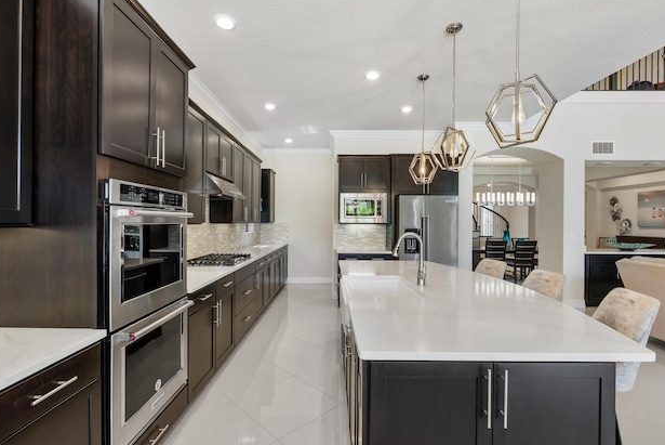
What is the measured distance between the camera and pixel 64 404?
1.13 m

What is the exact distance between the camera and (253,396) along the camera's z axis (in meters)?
2.39

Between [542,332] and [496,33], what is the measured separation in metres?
2.41

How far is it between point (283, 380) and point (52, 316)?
5.92 feet

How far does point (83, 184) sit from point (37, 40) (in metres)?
0.64

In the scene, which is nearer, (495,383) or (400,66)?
(495,383)

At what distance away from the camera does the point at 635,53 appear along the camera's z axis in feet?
9.58

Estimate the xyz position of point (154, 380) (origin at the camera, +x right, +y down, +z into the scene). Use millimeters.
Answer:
(-979, 866, 1693)

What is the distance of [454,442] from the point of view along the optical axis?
3.72 ft

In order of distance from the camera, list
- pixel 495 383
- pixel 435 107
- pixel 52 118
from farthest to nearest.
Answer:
1. pixel 435 107
2. pixel 52 118
3. pixel 495 383

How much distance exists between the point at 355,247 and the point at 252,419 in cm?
372

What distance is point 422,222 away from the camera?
469 cm

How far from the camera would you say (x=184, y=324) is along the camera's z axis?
6.56 feet

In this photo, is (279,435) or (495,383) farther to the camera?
(279,435)

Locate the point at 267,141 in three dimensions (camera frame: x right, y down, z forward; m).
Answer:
(-1.24, -1.54, 5.94)

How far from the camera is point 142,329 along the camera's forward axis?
1.53 metres

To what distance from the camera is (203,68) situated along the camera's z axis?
10.3 feet

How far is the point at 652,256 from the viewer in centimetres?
490

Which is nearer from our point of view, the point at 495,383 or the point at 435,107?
the point at 495,383

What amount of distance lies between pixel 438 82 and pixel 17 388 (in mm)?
3895

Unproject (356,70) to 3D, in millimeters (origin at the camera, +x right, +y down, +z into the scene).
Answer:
(240, -1541, 3199)

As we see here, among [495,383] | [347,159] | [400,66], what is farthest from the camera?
[347,159]

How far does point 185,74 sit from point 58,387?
1887 mm
